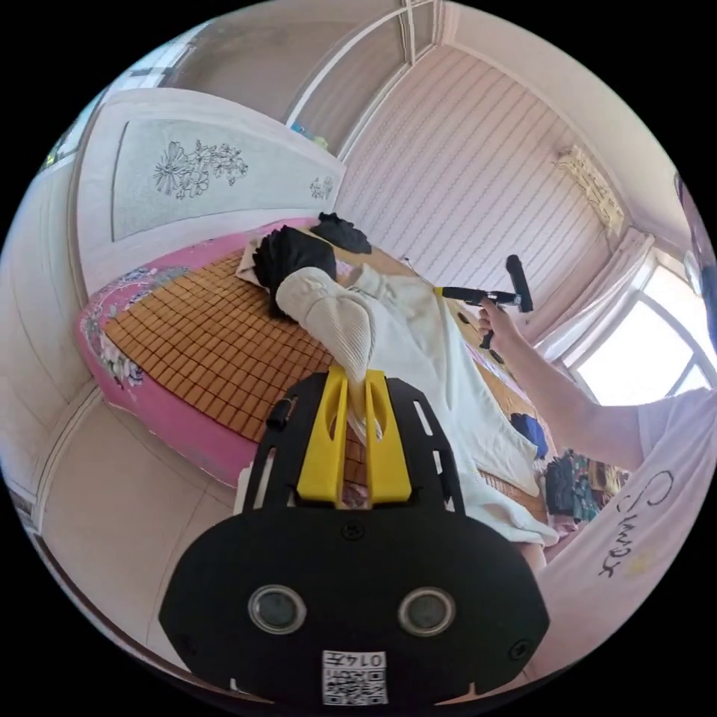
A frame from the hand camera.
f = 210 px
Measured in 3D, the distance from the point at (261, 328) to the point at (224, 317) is 0.11 m.
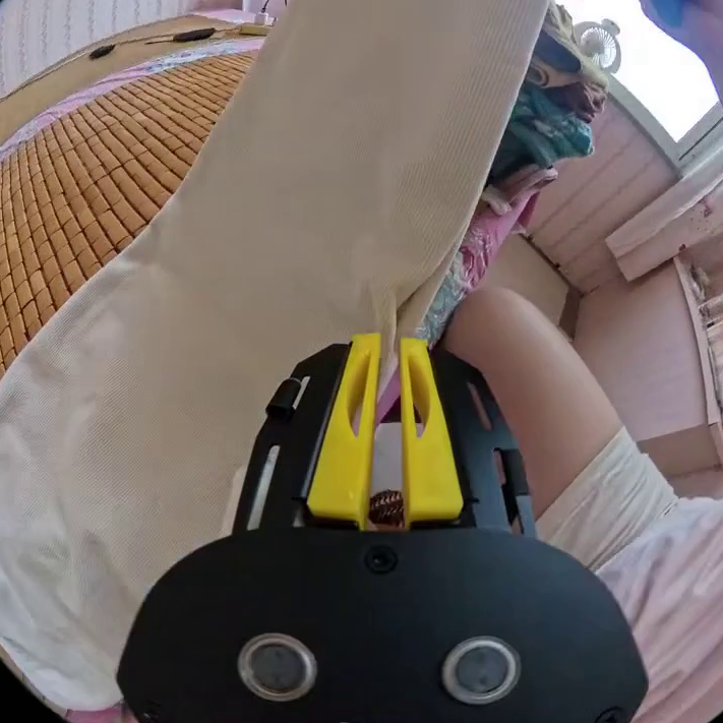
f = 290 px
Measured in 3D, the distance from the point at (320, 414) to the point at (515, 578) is 0.07 m.
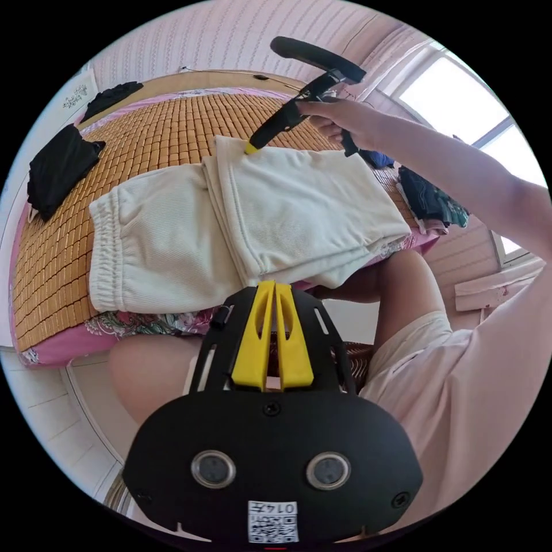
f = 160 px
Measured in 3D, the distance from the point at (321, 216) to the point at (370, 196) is 0.20 m.
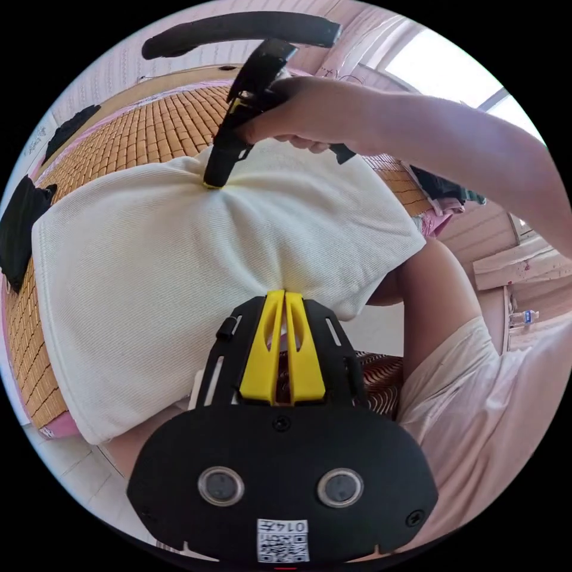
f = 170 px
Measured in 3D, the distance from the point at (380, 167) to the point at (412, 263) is 0.34 m.
